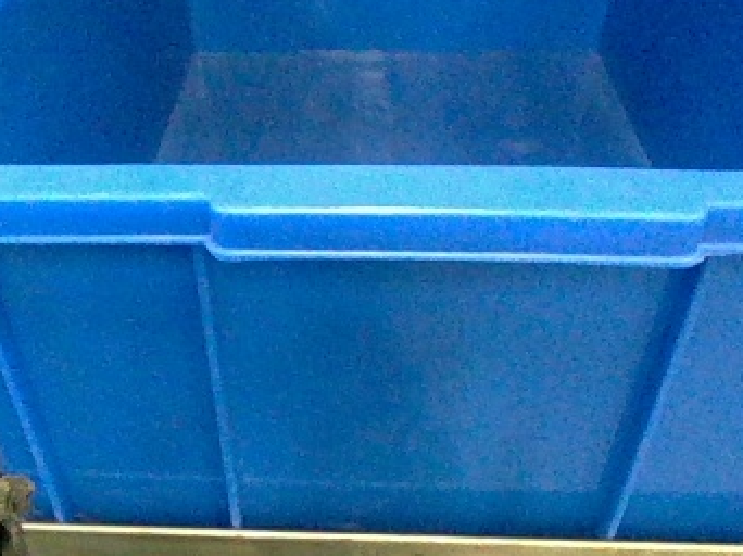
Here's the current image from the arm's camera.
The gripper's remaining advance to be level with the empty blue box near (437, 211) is 11.6 centimeters.
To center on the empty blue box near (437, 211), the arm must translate right.
